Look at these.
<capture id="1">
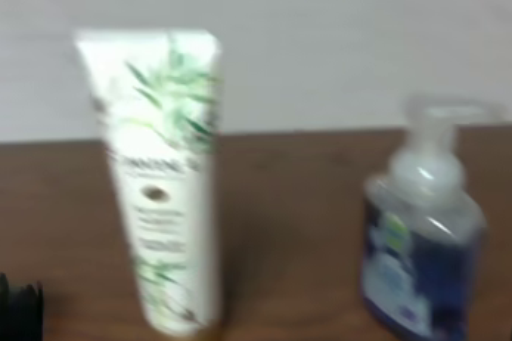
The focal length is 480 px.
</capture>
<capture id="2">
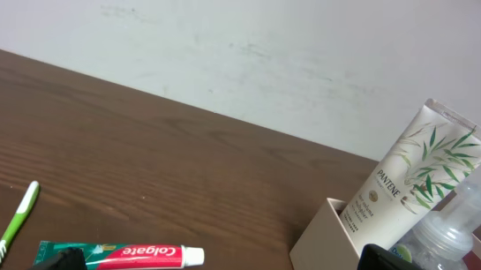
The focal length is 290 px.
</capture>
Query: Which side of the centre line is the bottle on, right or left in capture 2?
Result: right
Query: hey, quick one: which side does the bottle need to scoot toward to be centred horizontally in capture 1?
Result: left
